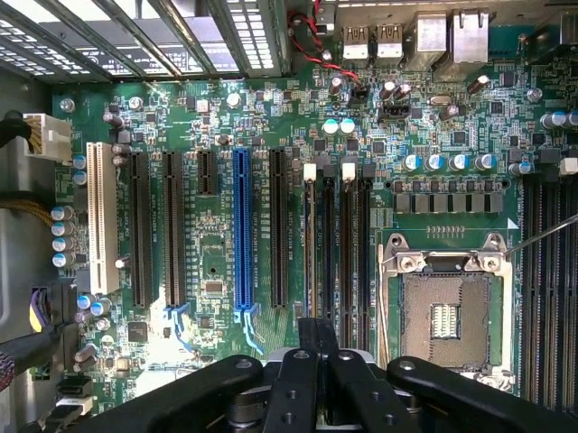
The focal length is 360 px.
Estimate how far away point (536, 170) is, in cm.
19.9
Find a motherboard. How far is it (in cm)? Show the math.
Pixel: (244, 207)
Edges: (58, 242), (526, 222)
Size in pixels = √((526 - 58)² + (242 - 222)²) = 468 px
True size ≈ 27.0 cm
Distance from the camera = focal length × true size / size in pixels = 360 × 27.0 / 468 = 20.8 cm
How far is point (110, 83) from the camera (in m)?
0.209
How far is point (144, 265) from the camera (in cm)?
20.6
